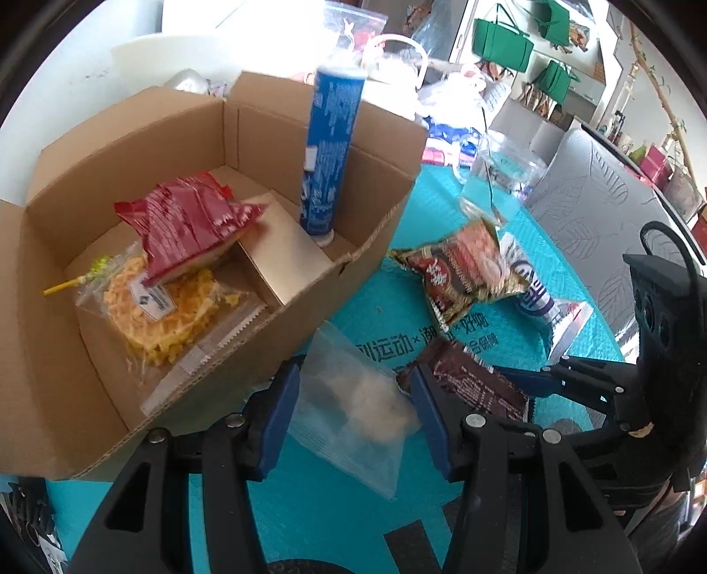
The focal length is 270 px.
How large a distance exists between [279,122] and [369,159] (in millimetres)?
98

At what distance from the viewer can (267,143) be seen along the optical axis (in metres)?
0.219

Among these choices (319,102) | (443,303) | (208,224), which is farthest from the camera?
(443,303)

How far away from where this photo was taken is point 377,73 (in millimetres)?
276

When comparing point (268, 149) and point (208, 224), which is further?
point (268, 149)

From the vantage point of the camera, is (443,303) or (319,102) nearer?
(319,102)

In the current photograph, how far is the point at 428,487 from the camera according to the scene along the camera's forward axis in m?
0.133

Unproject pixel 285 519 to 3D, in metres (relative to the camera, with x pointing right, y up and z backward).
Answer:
(-0.037, -0.123, -0.111)

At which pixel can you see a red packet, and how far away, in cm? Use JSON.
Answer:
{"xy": [186, 225], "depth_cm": 13.5}

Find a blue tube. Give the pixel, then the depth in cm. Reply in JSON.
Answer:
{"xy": [329, 155], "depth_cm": 15.2}

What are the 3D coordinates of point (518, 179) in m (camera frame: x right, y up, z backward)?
(0.183, 0.133, -0.238)

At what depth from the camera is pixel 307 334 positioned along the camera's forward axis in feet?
0.529

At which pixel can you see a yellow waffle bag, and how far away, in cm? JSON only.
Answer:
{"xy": [164, 309], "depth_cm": 13.8}

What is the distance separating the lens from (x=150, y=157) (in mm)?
184

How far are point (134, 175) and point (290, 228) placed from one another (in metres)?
0.184

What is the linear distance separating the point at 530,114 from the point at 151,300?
234.7 centimetres

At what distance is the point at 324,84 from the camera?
0.112 meters

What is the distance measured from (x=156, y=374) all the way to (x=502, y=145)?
366mm

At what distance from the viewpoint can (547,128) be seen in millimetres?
1210

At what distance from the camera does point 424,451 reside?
5.81 inches

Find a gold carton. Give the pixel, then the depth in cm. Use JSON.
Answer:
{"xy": [287, 252], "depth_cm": 17.0}
